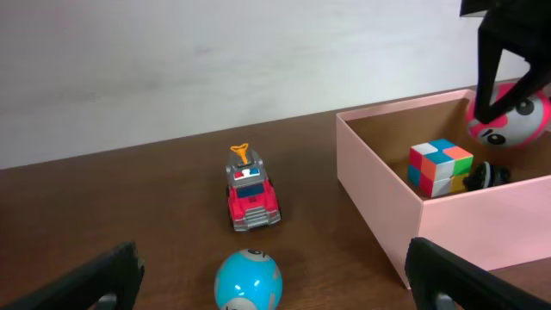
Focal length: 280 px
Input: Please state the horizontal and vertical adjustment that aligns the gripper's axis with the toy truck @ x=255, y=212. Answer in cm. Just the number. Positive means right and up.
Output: (-2.4, -13.1)
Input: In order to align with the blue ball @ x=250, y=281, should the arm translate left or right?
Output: left
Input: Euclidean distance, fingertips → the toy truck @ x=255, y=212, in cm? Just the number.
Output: 23.5
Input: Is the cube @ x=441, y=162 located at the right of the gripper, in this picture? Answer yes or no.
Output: yes
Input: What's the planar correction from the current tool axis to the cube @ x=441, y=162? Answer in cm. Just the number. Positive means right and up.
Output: (19.6, -7.9)
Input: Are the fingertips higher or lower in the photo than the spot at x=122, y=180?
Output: lower
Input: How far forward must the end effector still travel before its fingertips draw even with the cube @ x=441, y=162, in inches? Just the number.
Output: 8.7
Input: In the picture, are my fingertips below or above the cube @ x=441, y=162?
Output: below
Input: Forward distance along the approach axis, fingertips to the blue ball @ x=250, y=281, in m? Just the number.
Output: 0.088
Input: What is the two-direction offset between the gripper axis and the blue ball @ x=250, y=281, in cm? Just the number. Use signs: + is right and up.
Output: (-2.0, -11.9)
